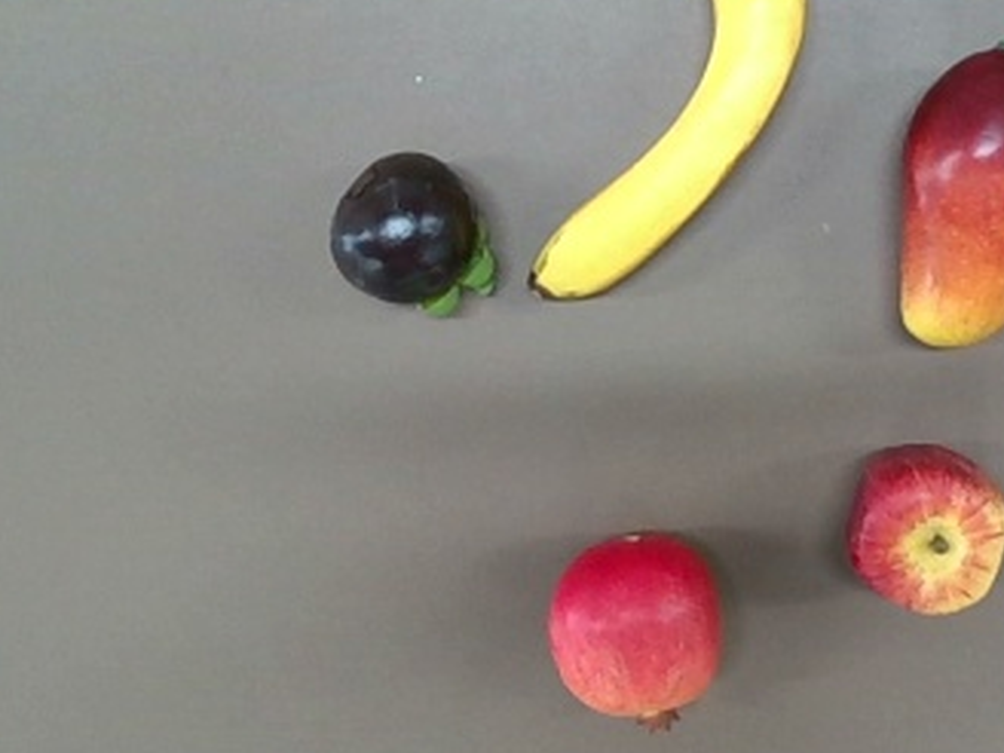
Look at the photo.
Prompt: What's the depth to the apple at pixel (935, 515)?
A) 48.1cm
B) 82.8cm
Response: A

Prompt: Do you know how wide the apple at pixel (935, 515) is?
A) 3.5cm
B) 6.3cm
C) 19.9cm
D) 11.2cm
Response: B

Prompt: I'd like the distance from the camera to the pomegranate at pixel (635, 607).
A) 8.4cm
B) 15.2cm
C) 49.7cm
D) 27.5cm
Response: C

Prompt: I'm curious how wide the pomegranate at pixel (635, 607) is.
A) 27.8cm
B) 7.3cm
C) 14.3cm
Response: B

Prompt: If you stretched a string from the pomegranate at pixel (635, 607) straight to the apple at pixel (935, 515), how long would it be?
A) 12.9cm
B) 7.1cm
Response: A

